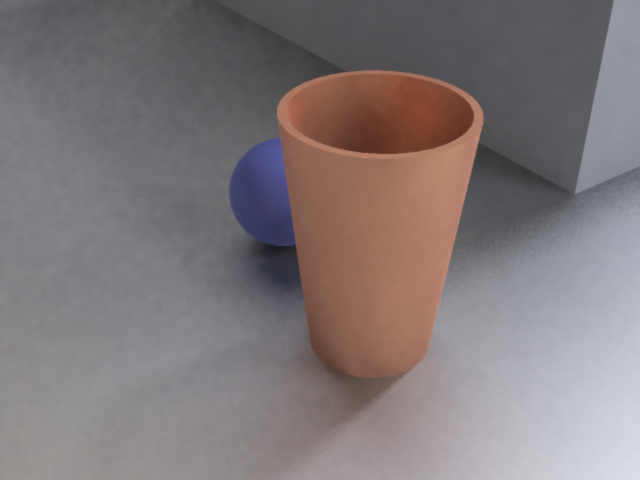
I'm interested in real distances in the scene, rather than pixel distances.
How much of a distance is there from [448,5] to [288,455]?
0.271 meters

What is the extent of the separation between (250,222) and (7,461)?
5.28 inches

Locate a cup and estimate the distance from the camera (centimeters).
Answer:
[375, 209], 24.8 centimeters

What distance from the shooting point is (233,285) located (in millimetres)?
344

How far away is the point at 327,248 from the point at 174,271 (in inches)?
4.29

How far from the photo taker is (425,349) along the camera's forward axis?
0.997ft

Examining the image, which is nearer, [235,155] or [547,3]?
[547,3]

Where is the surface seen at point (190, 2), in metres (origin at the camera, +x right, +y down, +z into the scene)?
(-0.103, -0.190, 0.654)

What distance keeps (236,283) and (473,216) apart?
0.120m

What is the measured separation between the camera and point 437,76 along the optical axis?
18.24 inches

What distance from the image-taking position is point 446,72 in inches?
17.95

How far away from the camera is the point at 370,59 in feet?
1.675

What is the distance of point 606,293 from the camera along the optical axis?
33.9cm

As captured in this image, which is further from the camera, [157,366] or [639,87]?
[639,87]

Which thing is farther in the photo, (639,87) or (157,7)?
(157,7)

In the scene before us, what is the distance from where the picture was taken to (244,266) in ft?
1.164

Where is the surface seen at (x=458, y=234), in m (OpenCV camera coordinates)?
(0.064, -0.003, 0.376)

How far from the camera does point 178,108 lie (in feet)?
1.603
